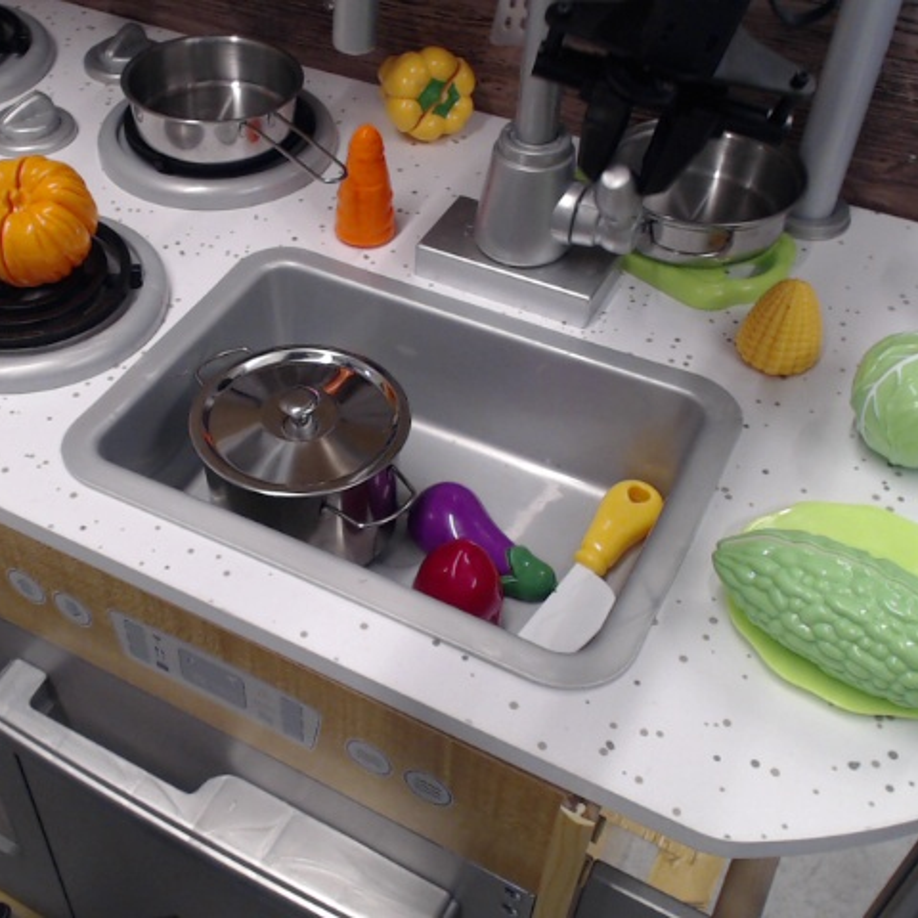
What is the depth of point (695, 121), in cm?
45.0
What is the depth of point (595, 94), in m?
0.454
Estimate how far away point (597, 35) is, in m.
0.439
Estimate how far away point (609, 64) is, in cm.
44.9
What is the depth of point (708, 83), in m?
0.448
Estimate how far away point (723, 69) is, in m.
0.436
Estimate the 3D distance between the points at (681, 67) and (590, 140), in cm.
4.9
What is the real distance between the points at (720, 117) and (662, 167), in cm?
3.4
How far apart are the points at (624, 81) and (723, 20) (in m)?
0.046
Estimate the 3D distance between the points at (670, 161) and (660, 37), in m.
0.058
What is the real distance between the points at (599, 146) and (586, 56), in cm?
3.6
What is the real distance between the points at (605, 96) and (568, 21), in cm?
3.2
